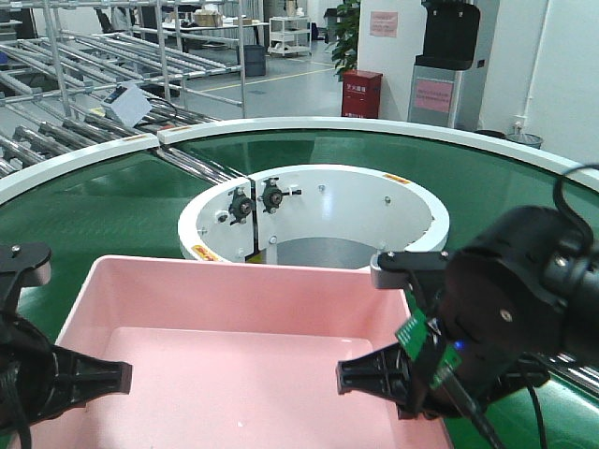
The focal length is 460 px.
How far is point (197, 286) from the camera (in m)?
0.50
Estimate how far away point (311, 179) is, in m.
1.35
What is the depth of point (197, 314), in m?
0.52
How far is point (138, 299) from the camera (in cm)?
50.6
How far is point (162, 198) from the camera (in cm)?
125.1
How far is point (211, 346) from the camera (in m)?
0.52
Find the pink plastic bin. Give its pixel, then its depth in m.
(223, 352), 0.514 m
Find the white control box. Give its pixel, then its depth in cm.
(124, 101), 199.5 cm
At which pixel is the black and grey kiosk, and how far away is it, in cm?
(444, 92), 332.0 cm
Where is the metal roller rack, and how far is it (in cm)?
(59, 61), 207.8 cm
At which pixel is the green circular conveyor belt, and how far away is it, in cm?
(135, 207), 119.4 cm
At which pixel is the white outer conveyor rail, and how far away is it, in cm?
(21, 181), 125.9 cm
